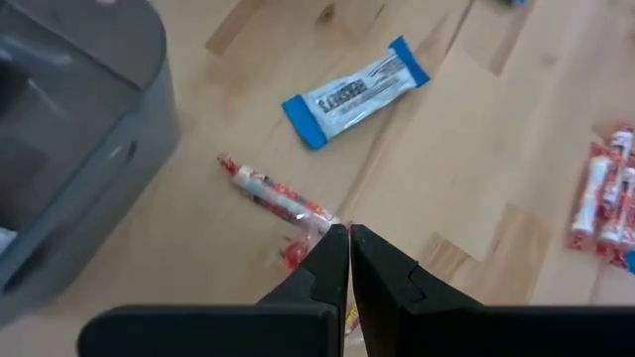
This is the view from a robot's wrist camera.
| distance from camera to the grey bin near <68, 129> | 0.162 m |
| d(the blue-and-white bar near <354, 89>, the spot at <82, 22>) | 0.153 m |
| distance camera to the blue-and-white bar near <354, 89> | 0.192 m |
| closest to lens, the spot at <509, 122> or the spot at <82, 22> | the spot at <82, 22> |
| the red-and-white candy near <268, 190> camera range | 0.179 m |
